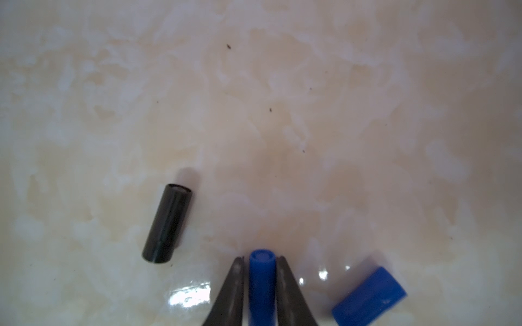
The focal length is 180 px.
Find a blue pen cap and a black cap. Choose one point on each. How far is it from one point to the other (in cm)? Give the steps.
Blue pen cap: pixel (261, 269), depth ≈ 8.8 cm
Black cap: pixel (165, 229), depth ≈ 9.1 cm
Offset in the image plane ≈ 5.1 cm
Depth offset = 9.1 - 8.8 = 0.3 cm
Straight-line distance = sqrt(offset in the image plane^2 + depth offset^2) = sqrt(5.1^2 + 0.3^2) = 5.1 cm
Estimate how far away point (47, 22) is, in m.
0.101
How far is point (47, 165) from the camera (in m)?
0.101
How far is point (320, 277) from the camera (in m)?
0.098
